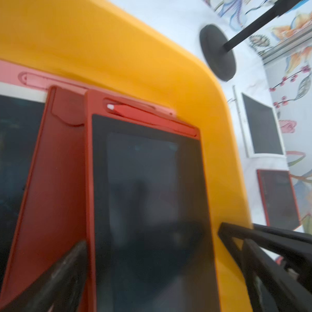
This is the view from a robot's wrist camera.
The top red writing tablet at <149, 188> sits 5.2 cm from the gripper's fingertips.
